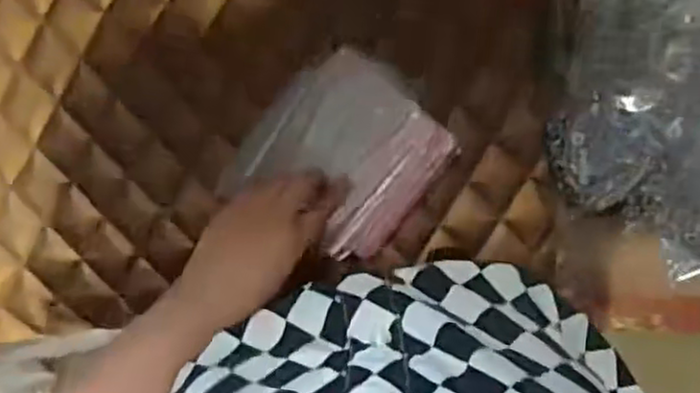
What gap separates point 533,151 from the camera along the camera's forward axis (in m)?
0.60

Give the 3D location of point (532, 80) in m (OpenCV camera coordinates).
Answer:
(0.148, -0.094, 0.583)

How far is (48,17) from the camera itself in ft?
1.93

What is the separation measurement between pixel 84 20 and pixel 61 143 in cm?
10.3

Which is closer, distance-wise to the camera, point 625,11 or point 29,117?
point 625,11

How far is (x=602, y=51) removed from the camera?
0.55m

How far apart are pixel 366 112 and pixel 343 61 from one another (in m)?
0.05

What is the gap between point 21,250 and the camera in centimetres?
61.1

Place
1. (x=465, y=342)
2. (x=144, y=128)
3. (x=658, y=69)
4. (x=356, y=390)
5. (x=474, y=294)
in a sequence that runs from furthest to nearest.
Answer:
(x=144, y=128), (x=658, y=69), (x=474, y=294), (x=465, y=342), (x=356, y=390)

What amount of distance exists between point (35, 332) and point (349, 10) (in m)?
0.39

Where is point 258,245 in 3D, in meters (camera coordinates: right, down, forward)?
(-0.067, 0.036, 0.523)

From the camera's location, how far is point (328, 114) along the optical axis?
584 millimetres

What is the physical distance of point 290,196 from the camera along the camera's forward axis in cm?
53.7

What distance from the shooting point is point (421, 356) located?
1.178ft

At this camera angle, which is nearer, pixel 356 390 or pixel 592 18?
pixel 356 390

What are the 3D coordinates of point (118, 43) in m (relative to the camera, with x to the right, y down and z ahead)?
(-0.189, -0.125, 0.588)

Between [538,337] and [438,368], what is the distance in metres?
0.08

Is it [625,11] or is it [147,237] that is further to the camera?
[147,237]

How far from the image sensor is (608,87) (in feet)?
1.83

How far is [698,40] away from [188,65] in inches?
15.34

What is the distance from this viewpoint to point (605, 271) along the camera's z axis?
24.18 inches

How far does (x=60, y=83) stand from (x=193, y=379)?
305 mm

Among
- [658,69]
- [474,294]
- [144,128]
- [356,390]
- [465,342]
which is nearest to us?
[356,390]
